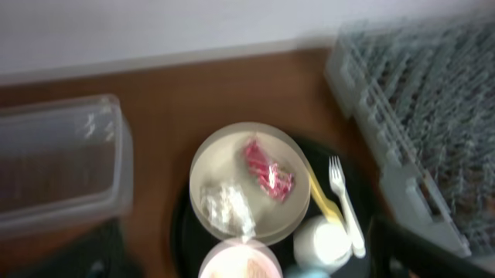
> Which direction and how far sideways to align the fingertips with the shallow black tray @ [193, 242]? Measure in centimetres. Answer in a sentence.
The arm's lateral step to align the jaws with the shallow black tray @ [193, 242] is 9.0 cm left.
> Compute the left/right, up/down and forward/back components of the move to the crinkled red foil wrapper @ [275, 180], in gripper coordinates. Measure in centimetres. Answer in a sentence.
The gripper should go 4.8 cm right, 18.9 cm down and 29.9 cm forward.
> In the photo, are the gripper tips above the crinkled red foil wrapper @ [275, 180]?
No.
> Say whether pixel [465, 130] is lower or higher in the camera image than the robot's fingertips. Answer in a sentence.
Pixel [465, 130] is higher in the camera image.
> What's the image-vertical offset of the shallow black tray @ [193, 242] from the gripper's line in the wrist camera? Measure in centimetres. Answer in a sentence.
Relative to where the jaws point in the wrist view, the shallow black tray @ [193, 242] is 26.1 cm down.
